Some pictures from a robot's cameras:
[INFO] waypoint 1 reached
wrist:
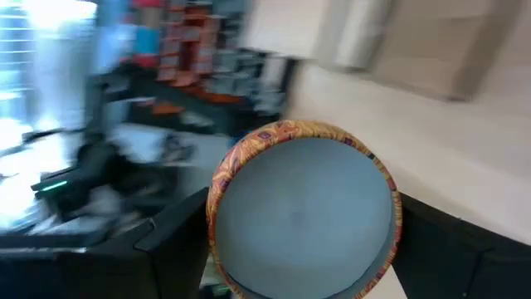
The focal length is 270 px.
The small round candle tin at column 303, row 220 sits 9 centimeters from the camera.
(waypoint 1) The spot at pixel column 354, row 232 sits 9 centimeters from the camera.
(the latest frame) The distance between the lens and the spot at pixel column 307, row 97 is 62 centimeters.
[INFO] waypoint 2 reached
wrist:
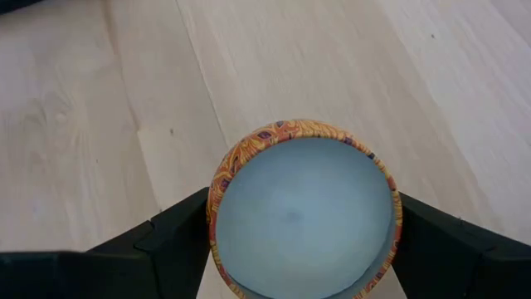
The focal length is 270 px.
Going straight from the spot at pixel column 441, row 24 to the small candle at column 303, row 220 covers 14 centimeters.
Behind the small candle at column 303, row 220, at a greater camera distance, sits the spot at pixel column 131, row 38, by 24 centimeters.
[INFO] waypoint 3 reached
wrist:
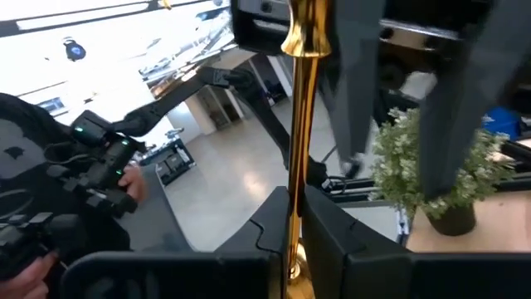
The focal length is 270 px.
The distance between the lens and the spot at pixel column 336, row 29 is 10 centimeters.
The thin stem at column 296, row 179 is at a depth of 9 centimeters.
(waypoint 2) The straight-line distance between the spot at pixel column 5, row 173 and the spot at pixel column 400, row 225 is 39 centimeters.
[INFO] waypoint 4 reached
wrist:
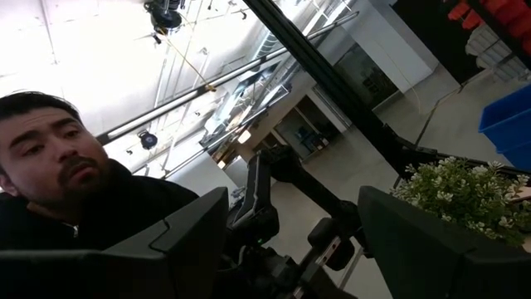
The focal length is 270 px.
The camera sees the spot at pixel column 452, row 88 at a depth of 436 centimeters.
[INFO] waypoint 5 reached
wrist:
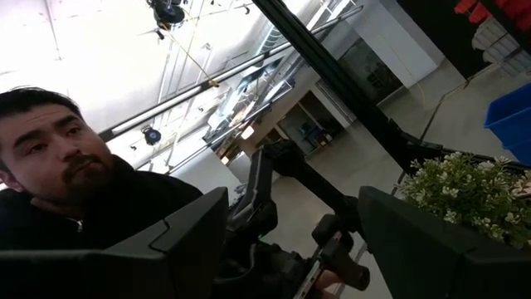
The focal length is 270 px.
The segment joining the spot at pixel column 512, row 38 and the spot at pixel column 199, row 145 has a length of 471 centimeters.
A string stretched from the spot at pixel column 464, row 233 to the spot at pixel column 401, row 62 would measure 563 centimeters.
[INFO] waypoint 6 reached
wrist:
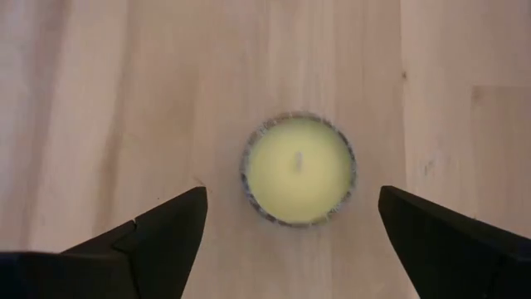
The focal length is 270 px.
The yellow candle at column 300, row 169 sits 14 centimeters from the camera.
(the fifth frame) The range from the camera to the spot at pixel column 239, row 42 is 432 centimeters.
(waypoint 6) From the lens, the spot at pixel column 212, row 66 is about 19 centimeters away.
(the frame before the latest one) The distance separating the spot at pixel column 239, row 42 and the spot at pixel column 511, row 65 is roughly 343 centimeters.
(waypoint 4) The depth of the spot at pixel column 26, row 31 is 208 centimeters.
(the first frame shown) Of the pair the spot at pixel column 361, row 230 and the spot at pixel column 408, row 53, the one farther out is the spot at pixel column 408, row 53.
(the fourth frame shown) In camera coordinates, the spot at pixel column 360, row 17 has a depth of 496 centimeters.
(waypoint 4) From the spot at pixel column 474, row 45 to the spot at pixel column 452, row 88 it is 262 centimeters.
